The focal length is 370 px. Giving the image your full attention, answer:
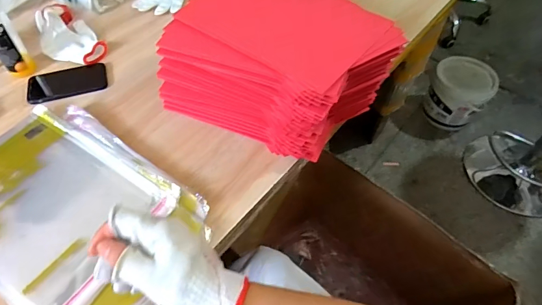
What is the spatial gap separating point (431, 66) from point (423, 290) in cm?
114.7

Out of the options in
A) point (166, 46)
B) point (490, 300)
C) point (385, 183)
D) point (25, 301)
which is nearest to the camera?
point (25, 301)

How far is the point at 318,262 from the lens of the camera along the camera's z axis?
1.319m

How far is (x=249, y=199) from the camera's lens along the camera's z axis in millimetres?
578

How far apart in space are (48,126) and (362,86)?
1.758 feet

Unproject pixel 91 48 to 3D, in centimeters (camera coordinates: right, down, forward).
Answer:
(-36.9, -21.4, 73.3)

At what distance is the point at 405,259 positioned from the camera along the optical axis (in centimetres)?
110.7

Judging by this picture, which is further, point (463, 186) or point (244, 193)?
point (463, 186)

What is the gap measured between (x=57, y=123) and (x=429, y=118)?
1.531 meters

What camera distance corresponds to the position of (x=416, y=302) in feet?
3.788

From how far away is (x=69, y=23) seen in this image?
0.797 meters

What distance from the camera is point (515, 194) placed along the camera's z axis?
1.572 meters

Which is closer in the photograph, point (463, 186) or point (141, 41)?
point (141, 41)

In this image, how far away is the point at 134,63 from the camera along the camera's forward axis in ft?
2.413

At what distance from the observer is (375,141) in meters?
1.696

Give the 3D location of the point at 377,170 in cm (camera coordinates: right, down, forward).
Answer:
(45.9, 7.8, 165.5)

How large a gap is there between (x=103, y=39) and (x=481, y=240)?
4.602 ft

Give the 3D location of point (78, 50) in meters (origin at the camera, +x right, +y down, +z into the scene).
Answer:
(-0.401, -0.213, 0.740)

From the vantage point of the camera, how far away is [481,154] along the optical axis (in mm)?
1638

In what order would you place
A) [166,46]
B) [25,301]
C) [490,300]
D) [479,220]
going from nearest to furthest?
[25,301] → [166,46] → [490,300] → [479,220]

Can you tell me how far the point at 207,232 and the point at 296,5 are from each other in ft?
1.409

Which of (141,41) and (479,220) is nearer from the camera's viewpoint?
(141,41)

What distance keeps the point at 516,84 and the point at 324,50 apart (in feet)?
5.567
